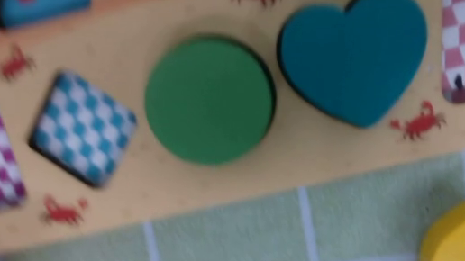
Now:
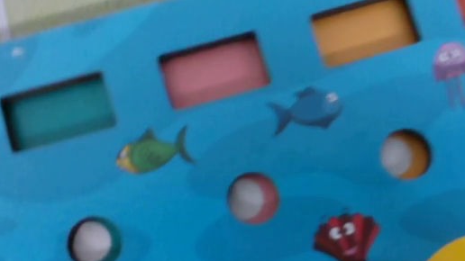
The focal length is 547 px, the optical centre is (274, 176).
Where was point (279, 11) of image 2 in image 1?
out of view
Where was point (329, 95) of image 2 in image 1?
out of view
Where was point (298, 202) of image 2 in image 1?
out of view
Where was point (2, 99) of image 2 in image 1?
out of view
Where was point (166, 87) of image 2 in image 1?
out of view
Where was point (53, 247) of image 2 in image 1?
out of view
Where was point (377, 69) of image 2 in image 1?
out of view
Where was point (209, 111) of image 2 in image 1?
out of view
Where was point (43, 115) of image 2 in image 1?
out of view
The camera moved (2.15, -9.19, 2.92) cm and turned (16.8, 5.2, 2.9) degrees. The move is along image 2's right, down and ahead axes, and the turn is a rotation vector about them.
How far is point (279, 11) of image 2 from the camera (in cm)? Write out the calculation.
In image 1: out of view, so can't triangulate
Depth ≈ 13.4 cm
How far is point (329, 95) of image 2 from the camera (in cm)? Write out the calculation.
In image 1: out of view, so can't triangulate
Depth ≈ 13.2 cm
